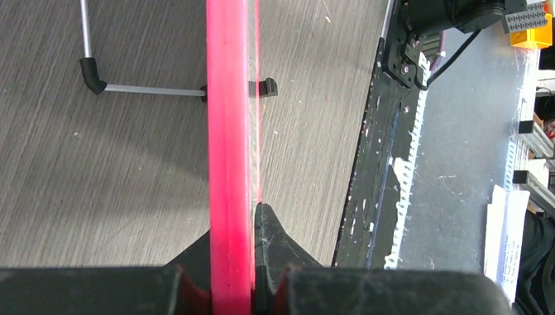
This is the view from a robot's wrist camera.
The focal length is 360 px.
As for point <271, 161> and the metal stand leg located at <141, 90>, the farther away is point <271, 161>.
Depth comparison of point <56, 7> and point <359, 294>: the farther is point <56, 7>.
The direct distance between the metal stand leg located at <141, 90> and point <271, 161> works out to 15 cm.
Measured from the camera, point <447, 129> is 61 cm away.
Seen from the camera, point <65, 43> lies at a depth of 24 cm.
